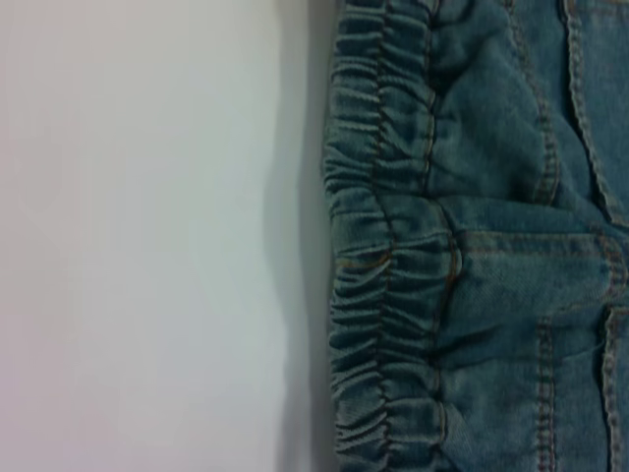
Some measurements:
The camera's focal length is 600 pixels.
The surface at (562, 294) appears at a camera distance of 9 inches.
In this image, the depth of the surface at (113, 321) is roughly 7 inches.
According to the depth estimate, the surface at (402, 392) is 8 inches from the camera.
